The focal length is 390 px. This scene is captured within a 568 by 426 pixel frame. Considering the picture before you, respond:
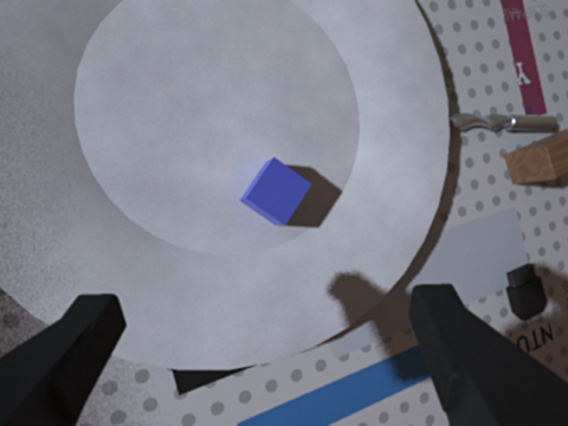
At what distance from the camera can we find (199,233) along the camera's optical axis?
191mm

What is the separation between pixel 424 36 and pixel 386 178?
0.084 m

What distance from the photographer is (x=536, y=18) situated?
26.1cm

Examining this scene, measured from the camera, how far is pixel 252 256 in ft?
0.649

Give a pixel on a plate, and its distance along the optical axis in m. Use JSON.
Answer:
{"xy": [169, 156], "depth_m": 0.189}

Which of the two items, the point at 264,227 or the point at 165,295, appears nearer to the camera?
the point at 165,295

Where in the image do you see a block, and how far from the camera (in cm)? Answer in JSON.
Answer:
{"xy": [276, 192], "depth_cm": 18.4}

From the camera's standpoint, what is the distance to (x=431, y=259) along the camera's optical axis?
0.761 feet

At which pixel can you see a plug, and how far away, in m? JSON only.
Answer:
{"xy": [525, 292], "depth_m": 0.240}

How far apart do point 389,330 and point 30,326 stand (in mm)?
179

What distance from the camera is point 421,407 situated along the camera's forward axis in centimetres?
22.7

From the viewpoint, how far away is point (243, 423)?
198mm

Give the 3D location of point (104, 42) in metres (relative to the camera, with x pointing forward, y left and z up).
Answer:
(0.183, 0.082, 0.078)

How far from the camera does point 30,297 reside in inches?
6.39

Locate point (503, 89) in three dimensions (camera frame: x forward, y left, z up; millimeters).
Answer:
(251, -145, 82)

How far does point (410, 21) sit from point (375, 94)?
45 millimetres

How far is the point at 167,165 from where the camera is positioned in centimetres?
18.8

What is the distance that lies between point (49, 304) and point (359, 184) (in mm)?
155
